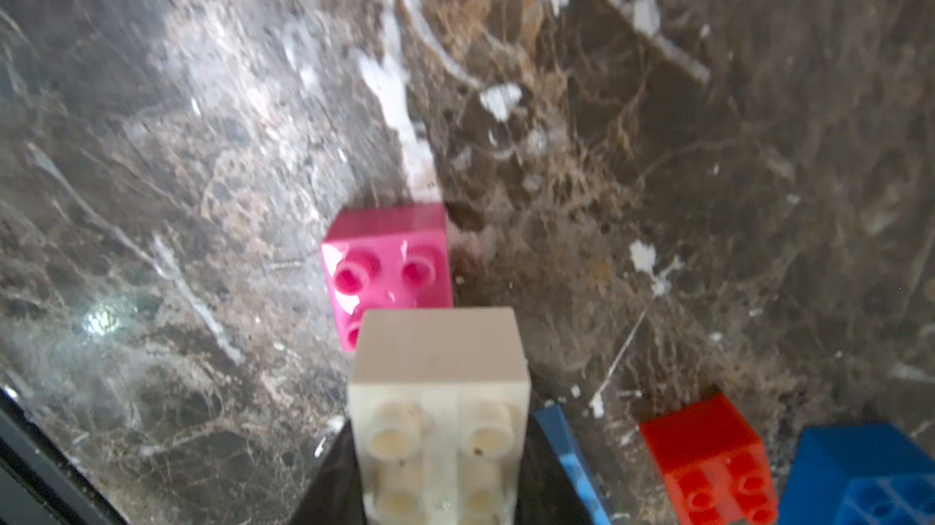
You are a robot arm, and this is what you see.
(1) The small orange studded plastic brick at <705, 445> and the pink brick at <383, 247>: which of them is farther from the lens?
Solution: The small orange studded plastic brick
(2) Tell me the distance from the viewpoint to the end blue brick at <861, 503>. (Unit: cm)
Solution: 13.6 centimetres
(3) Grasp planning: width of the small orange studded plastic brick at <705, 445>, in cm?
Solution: 3.2 centimetres
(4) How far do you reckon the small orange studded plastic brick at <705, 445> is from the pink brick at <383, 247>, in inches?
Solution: 4.9 inches
